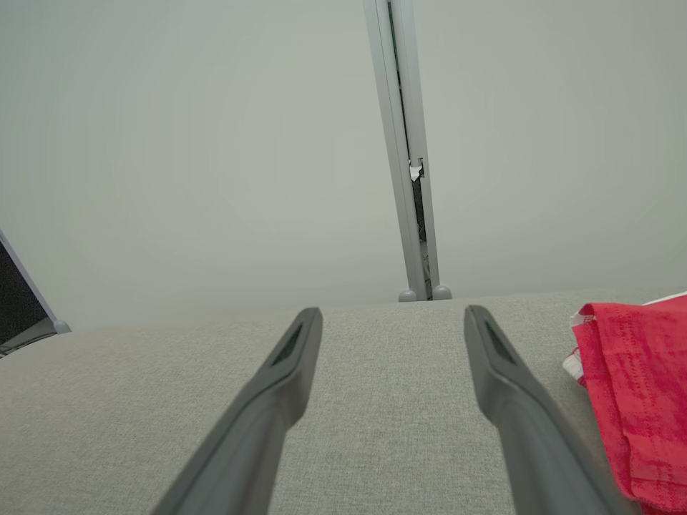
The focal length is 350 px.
What is the depth value of the spot at pixel (x=346, y=71)?
Answer: 24.7 inches
The spot at pixel (x=414, y=294) farther than the spot at pixel (x=245, y=421) by?
Answer: 26.4 inches
Taking the spot at pixel (x=16, y=458) as the reference, how far behind it is the spot at pixel (x=521, y=28) in depth?
Answer: 8.5 inches
what depth is the spot at pixel (x=675, y=235) at
Answer: 22.4 inches
From this vantage point, how far off is the spot at pixel (x=589, y=145)?
Answer: 22.2 inches
